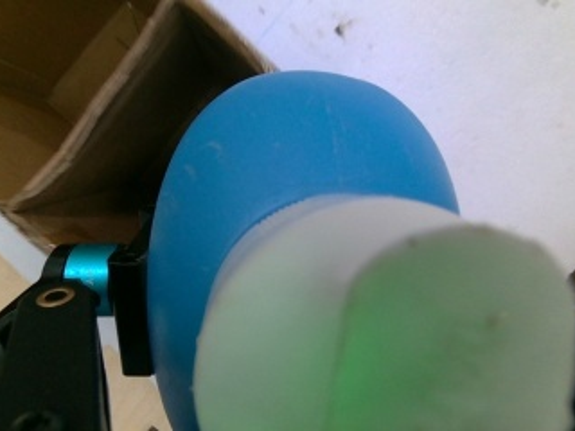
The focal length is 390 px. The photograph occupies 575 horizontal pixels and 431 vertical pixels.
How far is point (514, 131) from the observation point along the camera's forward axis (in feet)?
0.994

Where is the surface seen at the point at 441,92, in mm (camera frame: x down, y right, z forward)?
(-90, 112, 296)

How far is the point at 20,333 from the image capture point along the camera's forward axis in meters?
0.068

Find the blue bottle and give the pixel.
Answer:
(295, 207)

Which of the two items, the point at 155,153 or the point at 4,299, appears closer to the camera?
the point at 155,153

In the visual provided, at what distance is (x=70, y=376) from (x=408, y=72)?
11.52 inches

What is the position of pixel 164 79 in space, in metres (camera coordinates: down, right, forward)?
(-0.058, -0.053, 0.163)

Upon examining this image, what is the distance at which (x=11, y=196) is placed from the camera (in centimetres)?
13.7

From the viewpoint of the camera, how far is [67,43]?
0.252m

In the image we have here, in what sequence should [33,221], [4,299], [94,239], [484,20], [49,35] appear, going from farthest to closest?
1. [4,299]
2. [484,20]
3. [49,35]
4. [94,239]
5. [33,221]

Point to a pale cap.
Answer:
(295, 268)

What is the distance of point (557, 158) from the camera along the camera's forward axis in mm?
308

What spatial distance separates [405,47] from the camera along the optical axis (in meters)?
0.290

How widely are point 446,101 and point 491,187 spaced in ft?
0.242

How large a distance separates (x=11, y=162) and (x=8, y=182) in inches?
0.78

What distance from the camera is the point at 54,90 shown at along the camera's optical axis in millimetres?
273

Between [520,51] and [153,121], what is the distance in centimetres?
26.6

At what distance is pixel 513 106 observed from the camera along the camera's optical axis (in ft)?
0.985
